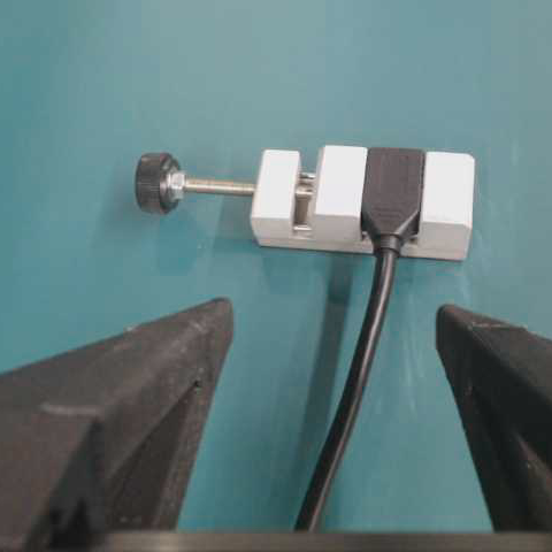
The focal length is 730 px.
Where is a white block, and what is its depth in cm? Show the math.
Location: (273, 206)
Edges: (269, 238), (281, 150)
Span in the image = sqrt((281 - 269)^2 + (238 - 150)^2) = 89 px
True span: about 2.7 cm
Depth = focal length * true span / span in the image = 730 * 2.7 / 89 = 22.1 cm
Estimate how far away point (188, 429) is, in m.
0.137
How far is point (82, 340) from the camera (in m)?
0.222
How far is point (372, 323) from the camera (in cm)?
20.2
